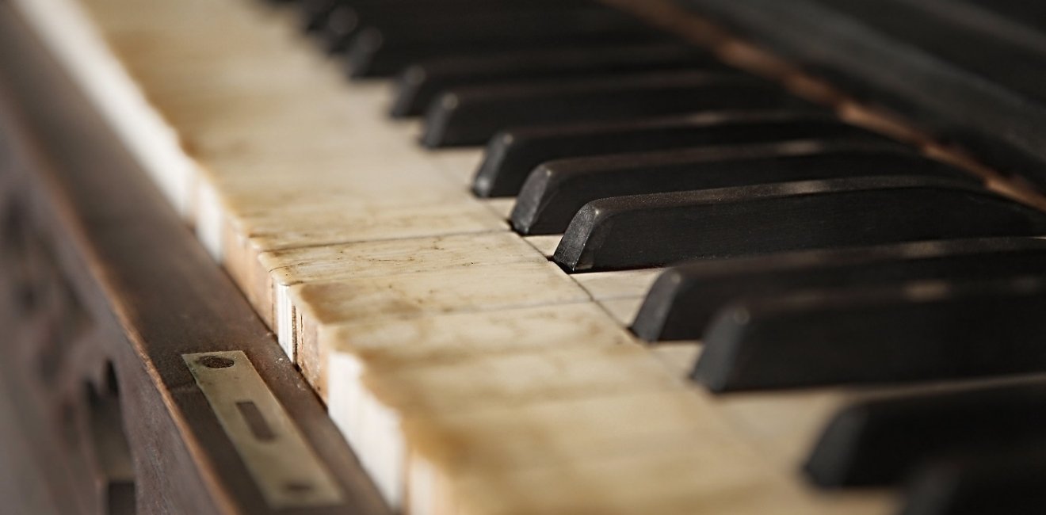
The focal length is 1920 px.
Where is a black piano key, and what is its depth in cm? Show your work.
Position in the image: (706, 173)
Opposite edges: (518, 198), (973, 176)
Apparent size = sqrt((973 - 518)^2 + (198 - 176)^2) = 456 px
True size ≈ 7.5 cm
Distance from the camera = focal length * true size / apparent size = 1920 * 7.5 / 456 = 31.6 cm
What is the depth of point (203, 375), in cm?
27.8
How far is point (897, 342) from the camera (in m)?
0.254
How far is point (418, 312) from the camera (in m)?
0.275
